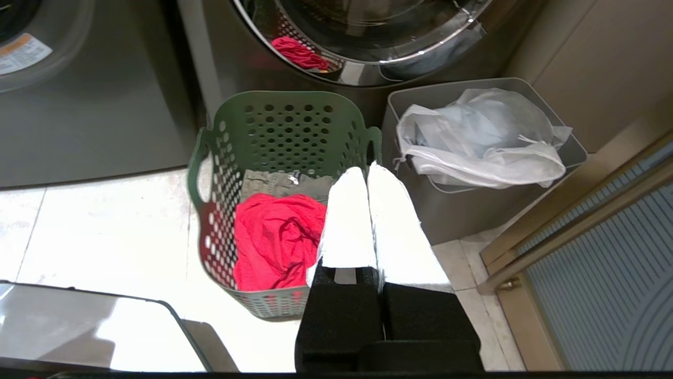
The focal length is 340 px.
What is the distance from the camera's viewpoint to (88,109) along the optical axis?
65.6cm

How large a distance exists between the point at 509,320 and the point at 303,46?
2.372ft

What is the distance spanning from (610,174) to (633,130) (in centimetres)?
7.3

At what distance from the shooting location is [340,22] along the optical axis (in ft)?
1.972

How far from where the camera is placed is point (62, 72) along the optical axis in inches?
22.99

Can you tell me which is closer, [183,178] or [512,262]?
[512,262]

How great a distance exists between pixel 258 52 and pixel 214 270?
383mm

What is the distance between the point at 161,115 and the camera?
2.356ft

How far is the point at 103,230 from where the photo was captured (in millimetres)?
767

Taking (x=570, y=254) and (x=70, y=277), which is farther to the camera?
(x=70, y=277)

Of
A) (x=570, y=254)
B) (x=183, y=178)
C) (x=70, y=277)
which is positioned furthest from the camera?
(x=183, y=178)

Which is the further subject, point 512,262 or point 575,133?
point 575,133

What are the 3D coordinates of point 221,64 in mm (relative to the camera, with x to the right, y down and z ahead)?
(-212, -228, 622)

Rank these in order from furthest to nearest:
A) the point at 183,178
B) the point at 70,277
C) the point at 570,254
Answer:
the point at 183,178
the point at 70,277
the point at 570,254

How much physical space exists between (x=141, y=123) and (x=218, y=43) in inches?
10.85

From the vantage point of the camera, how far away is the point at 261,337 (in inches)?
26.98

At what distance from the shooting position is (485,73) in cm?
74.6

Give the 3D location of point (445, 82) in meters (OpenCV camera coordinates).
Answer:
(0.238, -0.233, 0.744)

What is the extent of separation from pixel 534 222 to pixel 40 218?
3.510ft

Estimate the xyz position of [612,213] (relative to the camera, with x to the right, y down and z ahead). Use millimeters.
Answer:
(369, 33, 447)

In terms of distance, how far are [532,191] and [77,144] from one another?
0.971 metres

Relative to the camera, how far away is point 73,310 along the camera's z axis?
43.6 cm

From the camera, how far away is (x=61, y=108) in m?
0.639
